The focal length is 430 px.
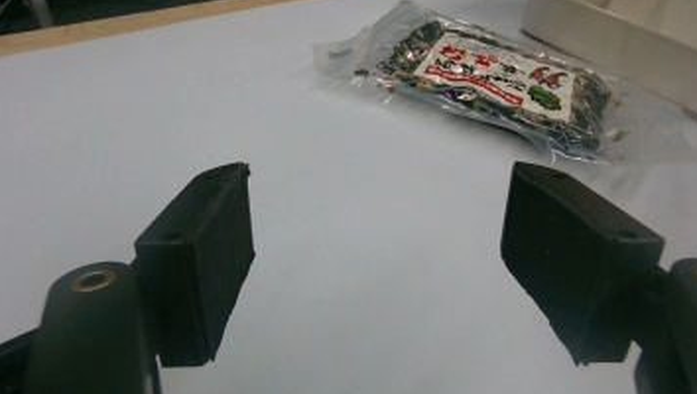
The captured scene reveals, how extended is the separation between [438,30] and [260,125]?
8.36 inches

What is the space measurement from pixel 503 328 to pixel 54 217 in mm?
225

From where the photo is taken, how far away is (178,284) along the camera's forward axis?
74 mm

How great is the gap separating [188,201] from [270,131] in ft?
0.67

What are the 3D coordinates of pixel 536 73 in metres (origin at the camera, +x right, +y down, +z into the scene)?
(0.158, -0.103, 0.361)

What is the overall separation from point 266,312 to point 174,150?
125 millimetres

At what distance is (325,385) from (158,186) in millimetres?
142

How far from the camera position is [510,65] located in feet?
1.19

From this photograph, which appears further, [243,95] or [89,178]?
[243,95]

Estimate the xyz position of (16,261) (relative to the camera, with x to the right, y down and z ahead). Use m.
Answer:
(-0.149, 0.029, 0.190)

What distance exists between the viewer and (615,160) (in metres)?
0.28

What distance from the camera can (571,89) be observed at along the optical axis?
35.1cm

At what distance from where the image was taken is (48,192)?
0.729ft

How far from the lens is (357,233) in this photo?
0.751 ft

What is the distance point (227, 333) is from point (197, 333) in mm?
110

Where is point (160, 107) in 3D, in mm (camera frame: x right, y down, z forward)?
(-125, -59, 287)

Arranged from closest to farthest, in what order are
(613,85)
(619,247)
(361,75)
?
(619,247) → (361,75) → (613,85)

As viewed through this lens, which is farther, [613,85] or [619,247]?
[613,85]

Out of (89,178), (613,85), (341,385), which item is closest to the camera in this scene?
(341,385)

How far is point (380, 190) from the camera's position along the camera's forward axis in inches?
10.09

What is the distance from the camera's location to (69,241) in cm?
20.2

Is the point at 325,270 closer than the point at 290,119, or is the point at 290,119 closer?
the point at 325,270

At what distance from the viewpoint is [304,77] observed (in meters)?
0.34
